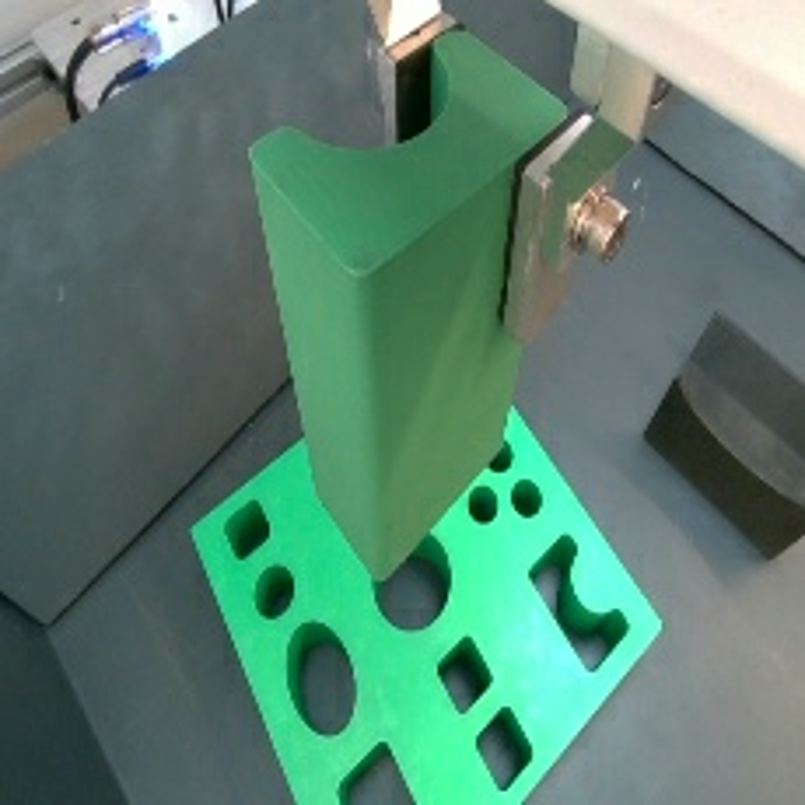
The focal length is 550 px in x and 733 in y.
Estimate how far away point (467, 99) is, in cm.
13.4
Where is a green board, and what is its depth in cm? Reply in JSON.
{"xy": [477, 705], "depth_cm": 33.6}
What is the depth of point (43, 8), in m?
0.668
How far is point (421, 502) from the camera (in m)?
0.178
